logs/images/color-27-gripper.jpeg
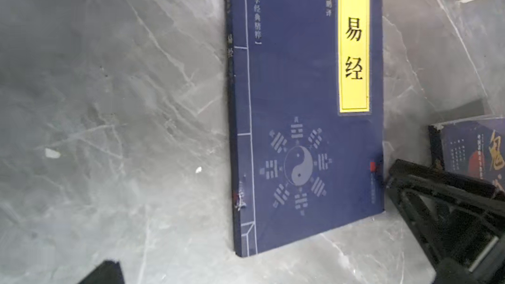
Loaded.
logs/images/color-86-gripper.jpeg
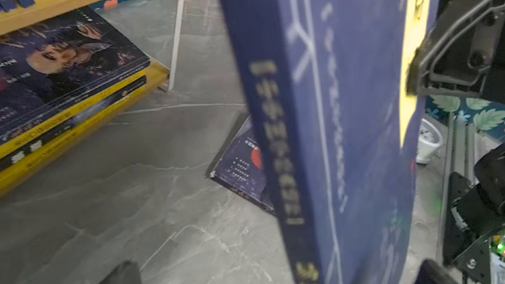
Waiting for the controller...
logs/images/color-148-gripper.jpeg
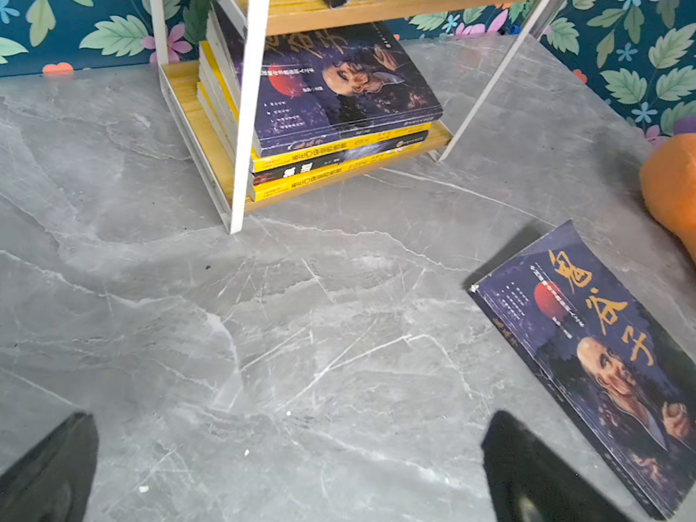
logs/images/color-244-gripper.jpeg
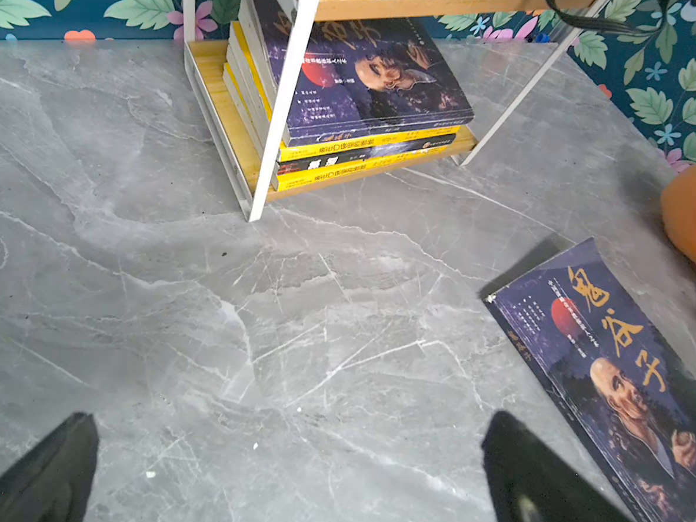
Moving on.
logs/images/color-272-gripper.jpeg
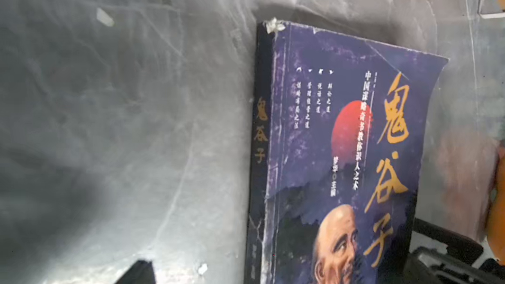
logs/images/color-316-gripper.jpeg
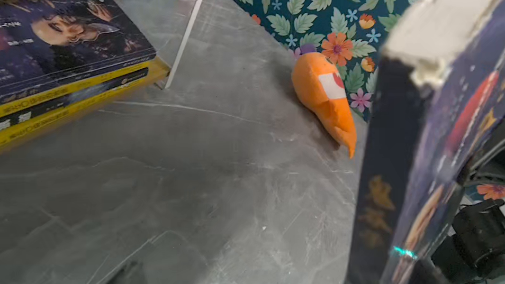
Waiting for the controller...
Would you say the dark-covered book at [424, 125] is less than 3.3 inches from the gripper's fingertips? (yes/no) Yes.
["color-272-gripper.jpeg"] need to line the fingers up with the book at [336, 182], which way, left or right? Right.
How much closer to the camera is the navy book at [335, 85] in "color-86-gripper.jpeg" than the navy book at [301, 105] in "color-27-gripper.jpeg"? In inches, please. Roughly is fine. 6 inches.
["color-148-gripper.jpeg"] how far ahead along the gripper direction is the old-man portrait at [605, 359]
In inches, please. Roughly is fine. Approximately 8 inches.
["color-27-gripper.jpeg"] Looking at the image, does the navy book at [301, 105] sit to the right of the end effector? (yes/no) Yes.
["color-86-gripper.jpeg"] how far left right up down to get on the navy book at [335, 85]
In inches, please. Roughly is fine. Right: 1 inch; up: 2 inches.
